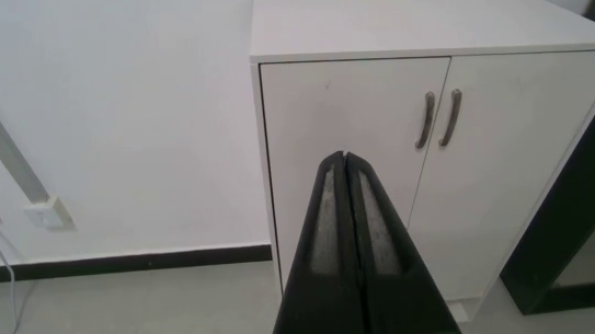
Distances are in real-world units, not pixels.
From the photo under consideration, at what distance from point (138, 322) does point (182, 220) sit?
0.917 feet

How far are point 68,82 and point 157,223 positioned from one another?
388mm

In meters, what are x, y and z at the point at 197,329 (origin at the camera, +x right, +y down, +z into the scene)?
(-0.248, 0.405, 0.897)

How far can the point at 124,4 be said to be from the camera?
608mm

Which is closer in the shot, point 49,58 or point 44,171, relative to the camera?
point 49,58

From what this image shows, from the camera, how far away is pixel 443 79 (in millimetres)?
440

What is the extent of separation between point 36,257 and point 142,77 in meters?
0.63

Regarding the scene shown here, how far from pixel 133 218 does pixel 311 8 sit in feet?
2.19

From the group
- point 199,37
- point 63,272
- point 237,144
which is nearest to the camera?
point 199,37

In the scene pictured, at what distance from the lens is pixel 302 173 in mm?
509

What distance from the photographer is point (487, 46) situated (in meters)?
0.42

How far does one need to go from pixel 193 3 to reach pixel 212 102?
179 mm

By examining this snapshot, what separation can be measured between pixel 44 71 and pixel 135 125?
0.17 m

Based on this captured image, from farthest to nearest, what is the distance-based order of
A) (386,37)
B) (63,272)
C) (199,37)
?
(63,272) > (199,37) > (386,37)

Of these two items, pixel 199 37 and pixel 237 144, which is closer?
pixel 199 37

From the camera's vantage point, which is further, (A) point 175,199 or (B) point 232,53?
(A) point 175,199

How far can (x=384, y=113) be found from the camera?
462 mm

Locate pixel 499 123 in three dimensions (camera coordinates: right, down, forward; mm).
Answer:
(281, -61, 490)

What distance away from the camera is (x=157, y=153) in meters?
0.79

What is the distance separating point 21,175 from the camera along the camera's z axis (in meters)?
0.78

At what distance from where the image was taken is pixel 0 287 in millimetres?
1002

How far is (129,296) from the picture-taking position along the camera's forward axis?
38.06 inches

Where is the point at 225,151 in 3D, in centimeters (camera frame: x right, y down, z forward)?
(-15.6, -3.2, 79.9)
